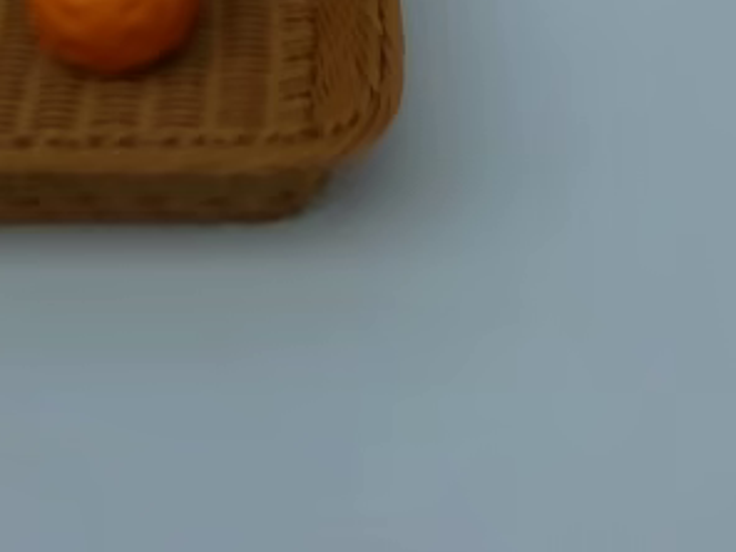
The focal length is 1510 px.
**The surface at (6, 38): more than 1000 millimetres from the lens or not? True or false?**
false

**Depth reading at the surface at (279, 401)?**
519 millimetres

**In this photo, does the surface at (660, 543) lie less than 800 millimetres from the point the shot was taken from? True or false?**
true

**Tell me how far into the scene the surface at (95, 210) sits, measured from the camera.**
558 millimetres

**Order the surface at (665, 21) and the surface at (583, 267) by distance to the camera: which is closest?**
the surface at (583, 267)

